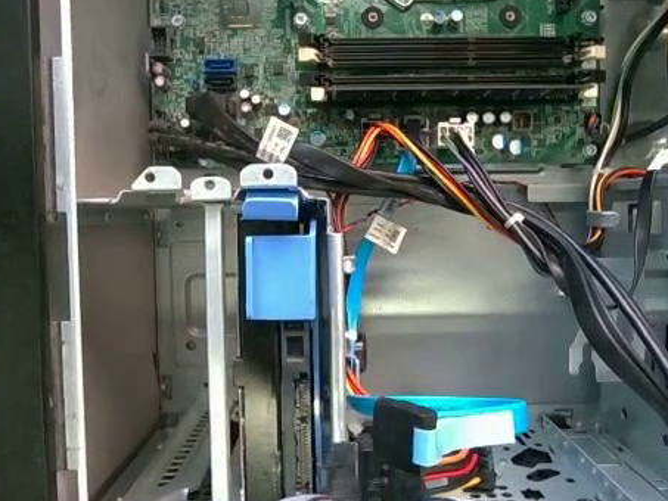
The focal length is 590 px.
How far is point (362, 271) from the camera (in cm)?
28.1
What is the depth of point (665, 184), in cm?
25.2
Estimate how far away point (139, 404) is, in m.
0.28
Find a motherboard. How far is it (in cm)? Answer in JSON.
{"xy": [428, 5], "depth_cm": 31.5}
